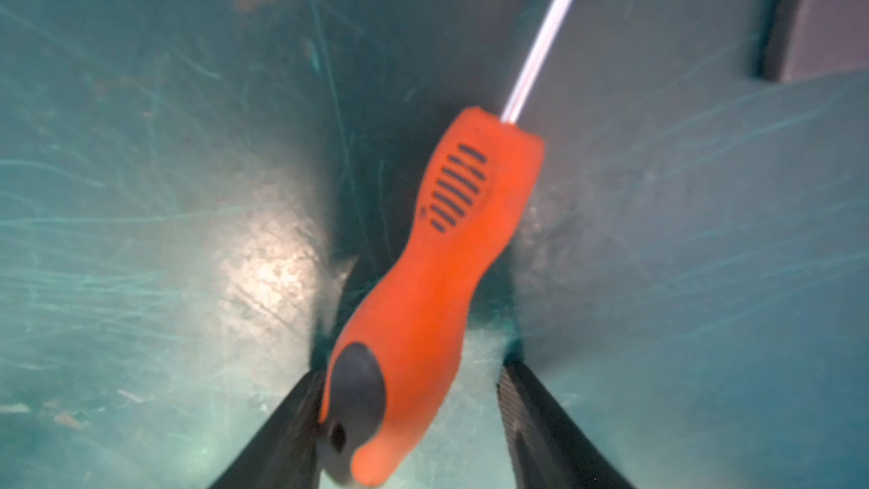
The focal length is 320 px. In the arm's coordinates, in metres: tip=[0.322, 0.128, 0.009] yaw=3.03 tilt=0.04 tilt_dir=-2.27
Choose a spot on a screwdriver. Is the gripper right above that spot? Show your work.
Screwdriver: pixel (394, 364)
Going straight down, the gripper lands at: (425, 382)
Gap right in the image: about -0.008 m
Gap up in the image: about 0.035 m
Image right, in the arm's axes = (cos(yaw), sin(yaw)) = (cos(3.03), sin(3.03)) = (-0.994, 0.111)
Image up, in the arm's axes = (-sin(yaw), cos(yaw)) = (-0.111, -0.994)
Move = gap right * image right + gap up * image up = -0.008 * (-0.994, 0.111) + 0.035 * (-0.111, -0.994) = (0.004, -0.036) m
New position = tip + move = (0.322, 0.128) + (0.004, -0.036) = (0.326, 0.092) m
Length of the move = sqrt(0.004^2 + (-0.036)^2) = 0.036 m
Lined up (within 0.02 m)? 0.036 >= 0.02, so no
